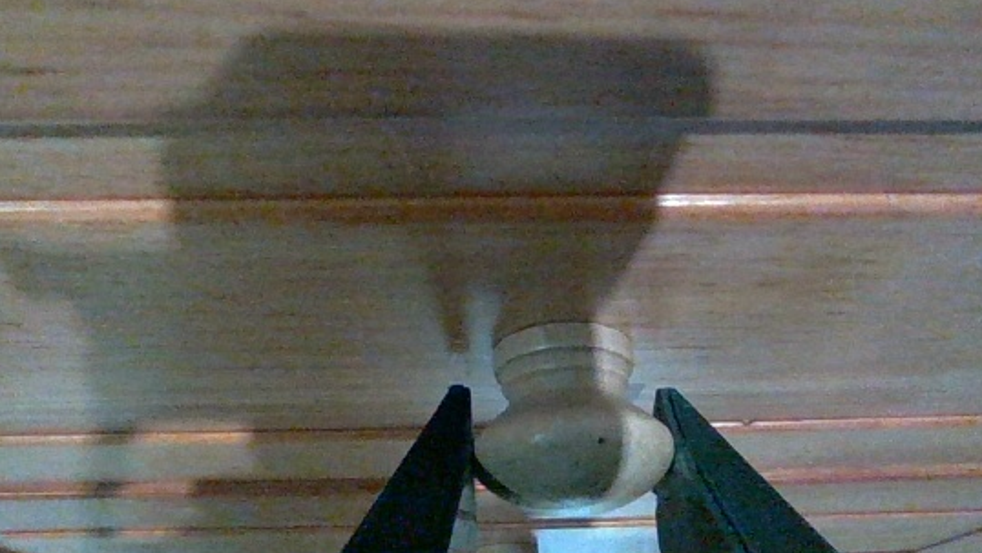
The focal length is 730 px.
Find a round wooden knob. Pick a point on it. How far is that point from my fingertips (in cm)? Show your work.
Where the fingertips would meet: pixel (557, 415), depth: about 10.2 cm
Round wooden knob: pixel (570, 448), depth: about 8.0 cm
Ahead = object depth - fingertip depth = 8.0 - 10.2 = -2.2 cm
Right of the fingertips: about 0.0 cm
Down from the fingertips: about -0.1 cm
Straight-line distance = sqrt(ahead^2 + right^2 + down^2) = sqrt((-2.2)^2 + 0.0^2 + (-0.1)^2) = 2.2 cm
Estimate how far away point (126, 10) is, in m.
0.048
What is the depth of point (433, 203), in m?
0.066
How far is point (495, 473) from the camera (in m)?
0.085
